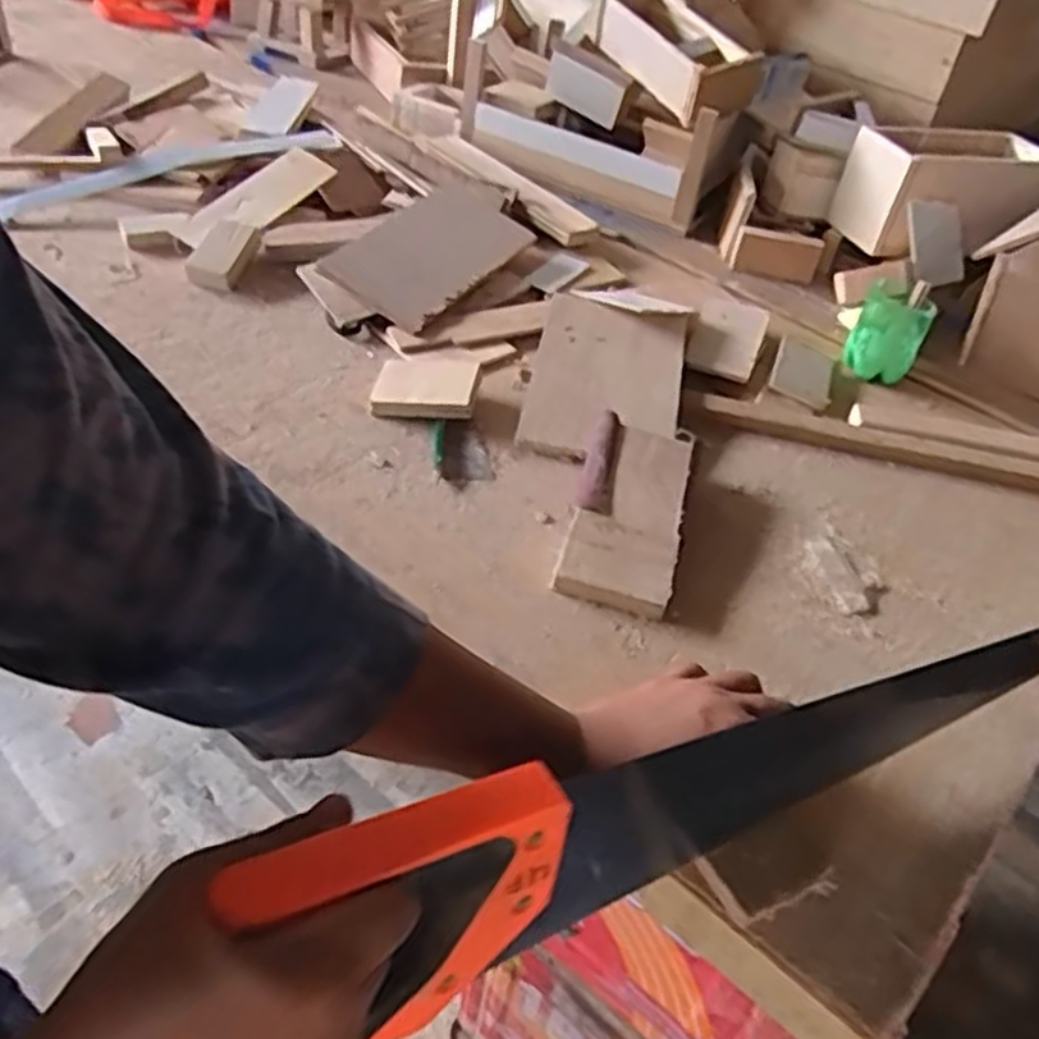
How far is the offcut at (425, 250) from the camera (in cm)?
82.2
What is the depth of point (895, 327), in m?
0.751
